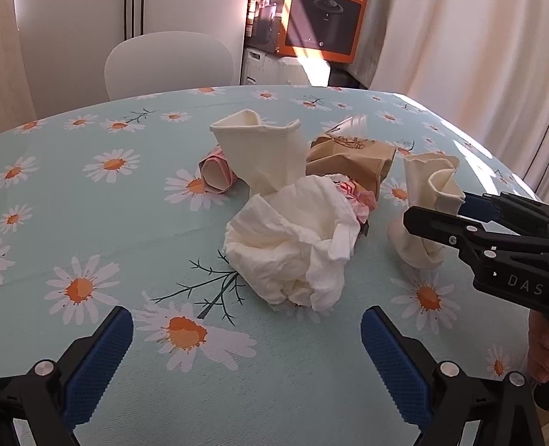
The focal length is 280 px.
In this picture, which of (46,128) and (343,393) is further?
(46,128)

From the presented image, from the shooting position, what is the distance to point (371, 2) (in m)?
0.967

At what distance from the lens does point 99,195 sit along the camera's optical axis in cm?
21.0

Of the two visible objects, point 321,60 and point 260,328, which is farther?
point 321,60

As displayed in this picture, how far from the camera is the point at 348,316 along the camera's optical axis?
0.557ft

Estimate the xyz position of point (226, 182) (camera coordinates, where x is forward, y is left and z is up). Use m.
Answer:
(0.225, 0.038, 0.033)

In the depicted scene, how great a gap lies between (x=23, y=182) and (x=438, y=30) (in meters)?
1.256

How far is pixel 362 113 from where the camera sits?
0.477 meters

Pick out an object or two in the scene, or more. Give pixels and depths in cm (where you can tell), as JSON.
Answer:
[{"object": "daisy tablecloth", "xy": [63, 216], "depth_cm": 18.5}, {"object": "crumpled white tissue", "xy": [293, 243], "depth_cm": 14.7}, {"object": "white chair", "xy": [168, 64], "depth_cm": 69.1}, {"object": "brown paper cup", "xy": [352, 156], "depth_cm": 23.5}, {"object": "tall crushed white cup", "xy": [260, 147], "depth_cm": 16.0}, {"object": "white curtain", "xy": [477, 23]}]

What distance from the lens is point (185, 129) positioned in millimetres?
316

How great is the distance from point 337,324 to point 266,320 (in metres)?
0.044

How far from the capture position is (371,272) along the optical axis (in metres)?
0.200

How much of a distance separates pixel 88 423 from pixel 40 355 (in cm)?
5.1

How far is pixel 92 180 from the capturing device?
0.223 metres

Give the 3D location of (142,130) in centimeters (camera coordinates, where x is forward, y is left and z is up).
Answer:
(30.5, 15.8, 11.4)

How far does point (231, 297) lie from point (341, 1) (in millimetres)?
1252

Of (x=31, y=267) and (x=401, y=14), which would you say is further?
(x=401, y=14)

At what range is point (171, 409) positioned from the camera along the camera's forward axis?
0.361 feet
